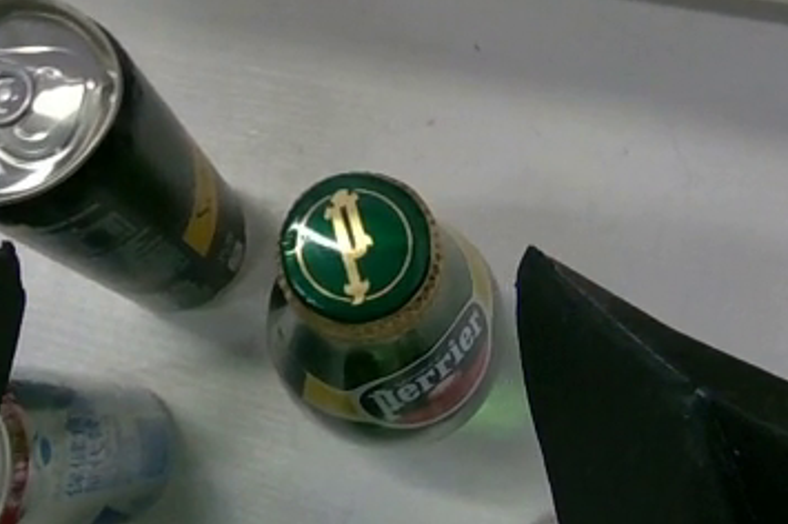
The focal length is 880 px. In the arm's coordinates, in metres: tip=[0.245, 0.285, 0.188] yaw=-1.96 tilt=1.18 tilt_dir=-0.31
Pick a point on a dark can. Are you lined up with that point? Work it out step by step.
Dark can: at (67, 163)
Where the gripper would land if lowered straight down: (264, 276)
Gap right in the image ≈ -0.053 m
Gap up in the image ≈ 0.032 m
Image right, in the arm's axes = (cos(yaw), sin(yaw)) = (cos(-1.96), sin(-1.96)) = (-0.379, -0.925)
Image up, in the arm's axes = (-sin(yaw), cos(yaw)) = (0.925, -0.379)
Move = gap right · image right + gap up · image up = -0.053 · (-0.379, -0.925) + 0.032 · (0.925, -0.379) = (0.050, 0.037) m
New position = tip + move = (0.245, 0.285) + (0.050, 0.037) = (0.295, 0.322) m
Distance to move = √(0.050² + 0.037²) = 0.062 m
Lined up (within 0.02 m)? 0.062 ≥ 0.02, so no
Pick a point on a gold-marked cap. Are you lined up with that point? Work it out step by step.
Gold-marked cap: at (378, 294)
Where the gripper would land if lowered straight down: (264, 276)
Gap right in the image ≈ 0.020 m
Gap up in the image ≈ -0.005 m
Image right, in the arm's axes = (cos(yaw), sin(yaw)) = (cos(-1.96), sin(-1.96)) = (-0.379, -0.925)
Image up, in the arm's axes = (-sin(yaw), cos(yaw)) = (0.925, -0.379)
Move = gap right · image right + gap up · image up = 0.020 · (-0.379, -0.925) + (-0.005) · (0.925, -0.379) = (-0.012, -0.017) m
New position = tip + move = (0.245, 0.285) + (-0.012, -0.017) = (0.233, 0.268) m
Distance to move = √((-0.012)² + (-0.017)²) = 0.021 m
Lined up (within 0.02 m)? 0.021 ≥ 0.02, so no
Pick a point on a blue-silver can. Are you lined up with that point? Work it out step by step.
Blue-silver can: at (74, 460)
Where the gripper would land if lowered straight down: (264, 276)
Gap right in the image ≈ -0.067 m
Gap up in the image ≈ -0.033 m
Image right, in the arm's axes = (cos(yaw), sin(yaw)) = (cos(-1.96), sin(-1.96)) = (-0.379, -0.925)
Image up, in the arm's axes = (-sin(yaw), cos(yaw)) = (0.925, -0.379)
Move = gap right · image right + gap up · image up = -0.067 · (-0.379, -0.925) + (-0.033) · (0.925, -0.379) = (-0.005, 0.074) m
New position = tip + move = (0.245, 0.285) + (-0.005, 0.074) = (0.240, 0.359) m
Distance to move = √((-0.005)² + 0.074²) = 0.074 m
Lined up (within 0.02 m)? 0.074 ≥ 0.02, so no
